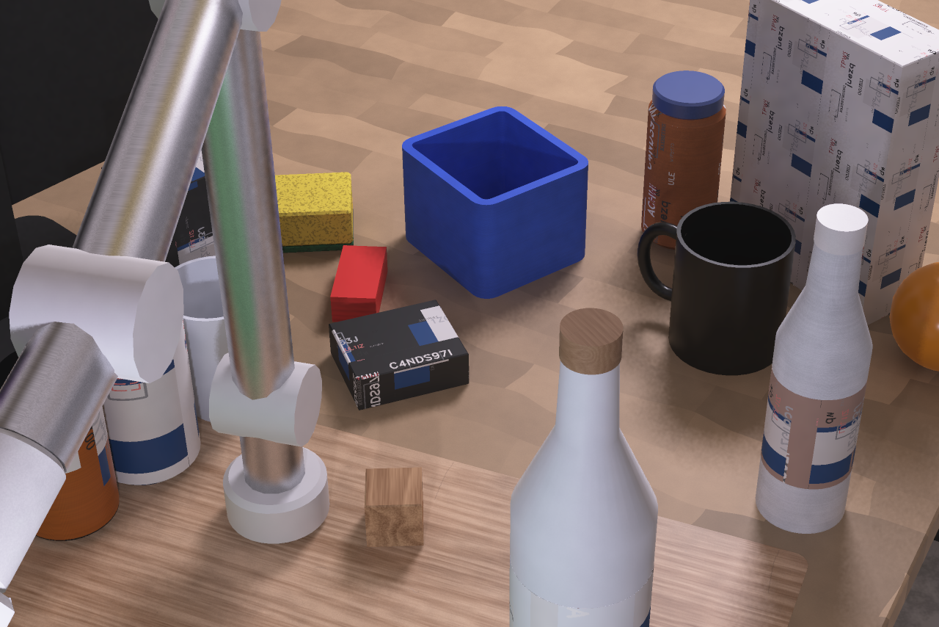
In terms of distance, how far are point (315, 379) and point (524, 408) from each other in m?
0.201

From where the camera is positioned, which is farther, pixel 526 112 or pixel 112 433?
pixel 526 112

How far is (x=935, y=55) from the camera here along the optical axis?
3.766 feet

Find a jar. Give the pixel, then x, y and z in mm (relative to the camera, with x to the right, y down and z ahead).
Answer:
(682, 147), at (168, -130, 1293)

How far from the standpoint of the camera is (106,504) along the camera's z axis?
109.2 cm

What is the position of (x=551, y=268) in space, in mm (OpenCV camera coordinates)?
(66, -36, 1329)

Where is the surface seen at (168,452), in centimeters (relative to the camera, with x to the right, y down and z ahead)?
(-20.5, 9.5, 111.9)

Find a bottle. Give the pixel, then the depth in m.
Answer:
(817,384), 1.015 m

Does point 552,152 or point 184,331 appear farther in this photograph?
point 552,152

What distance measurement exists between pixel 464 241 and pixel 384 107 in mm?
306

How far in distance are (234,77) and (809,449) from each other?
17.11 inches

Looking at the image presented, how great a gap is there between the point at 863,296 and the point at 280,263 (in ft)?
1.615

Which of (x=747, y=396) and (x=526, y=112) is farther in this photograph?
(x=526, y=112)

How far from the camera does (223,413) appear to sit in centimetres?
103.5

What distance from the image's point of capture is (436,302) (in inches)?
49.35

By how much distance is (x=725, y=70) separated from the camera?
1604 mm

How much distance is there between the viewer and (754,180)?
1309mm

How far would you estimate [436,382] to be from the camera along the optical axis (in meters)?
1.207

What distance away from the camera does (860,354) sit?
101.1 cm
